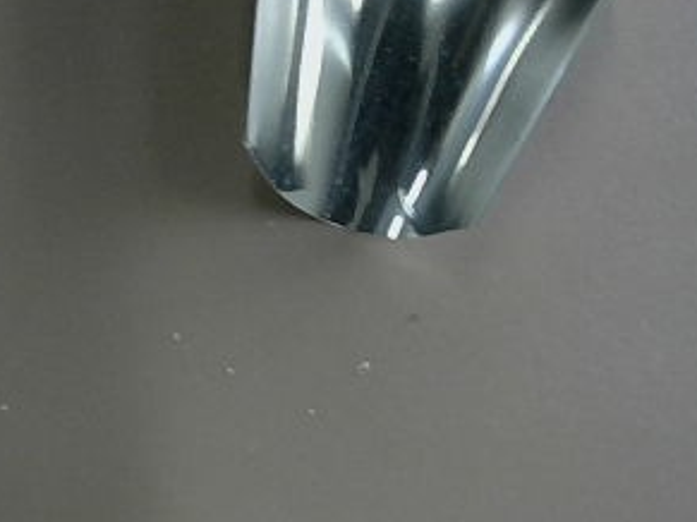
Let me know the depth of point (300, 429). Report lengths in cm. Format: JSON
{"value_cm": 33.0}
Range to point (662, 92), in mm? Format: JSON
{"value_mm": 334}
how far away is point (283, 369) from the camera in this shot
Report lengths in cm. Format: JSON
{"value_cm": 32.9}
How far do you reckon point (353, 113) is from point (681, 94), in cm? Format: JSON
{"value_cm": 10.2}
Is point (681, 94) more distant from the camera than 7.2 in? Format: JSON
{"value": true}
